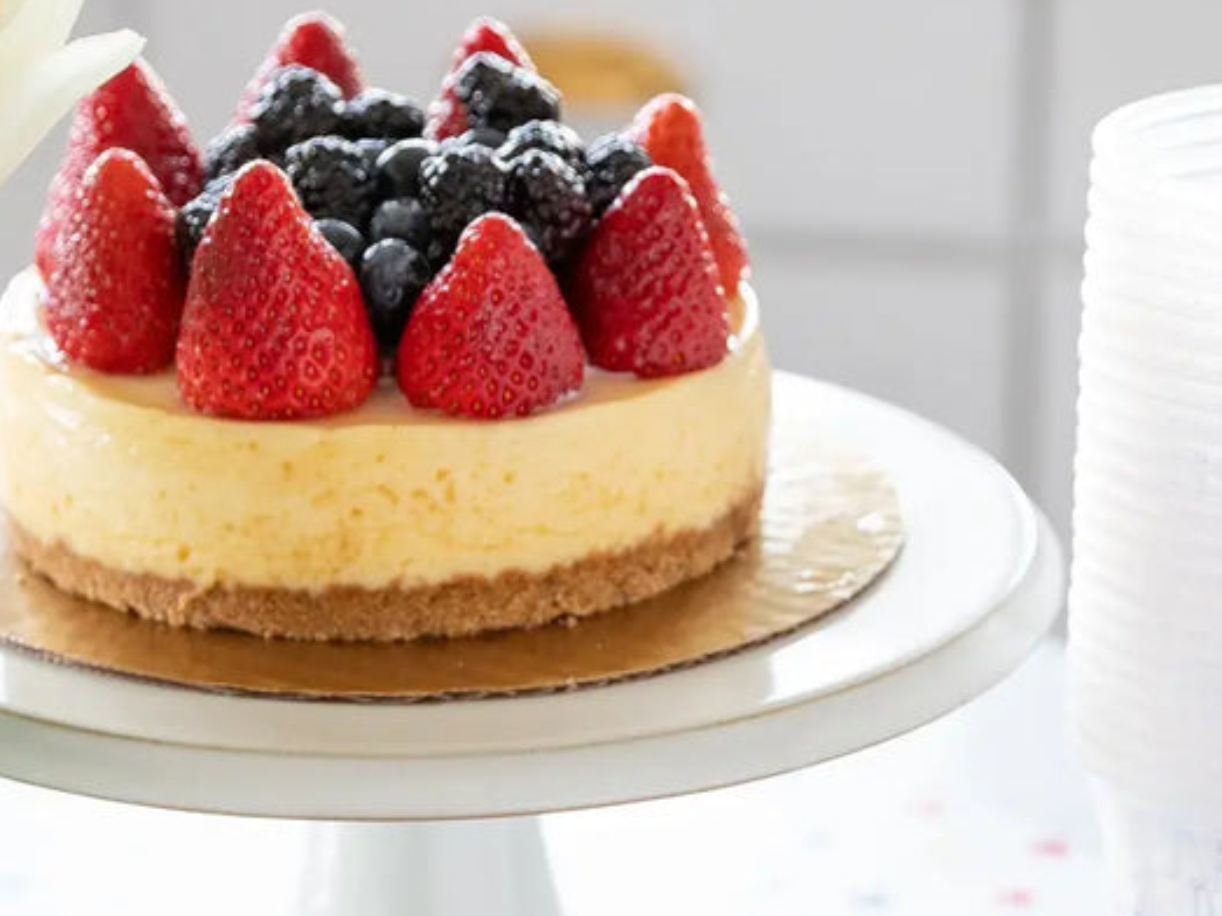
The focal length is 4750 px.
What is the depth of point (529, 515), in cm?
95.1
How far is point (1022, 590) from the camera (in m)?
0.960
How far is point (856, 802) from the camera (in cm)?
115.9
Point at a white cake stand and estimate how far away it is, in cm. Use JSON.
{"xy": [440, 800], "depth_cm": 88.1}
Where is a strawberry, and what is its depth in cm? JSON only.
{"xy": [272, 314], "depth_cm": 92.9}
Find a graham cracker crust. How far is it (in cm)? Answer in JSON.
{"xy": [405, 604], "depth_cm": 95.0}
